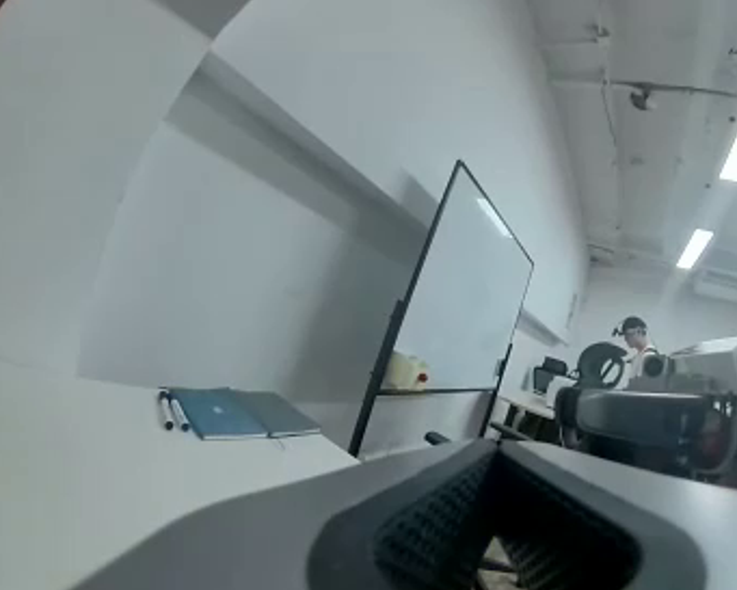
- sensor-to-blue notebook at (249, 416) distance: 0.8 metres
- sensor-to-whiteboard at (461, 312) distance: 1.4 metres
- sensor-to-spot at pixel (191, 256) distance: 0.9 metres
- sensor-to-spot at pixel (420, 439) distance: 2.0 metres
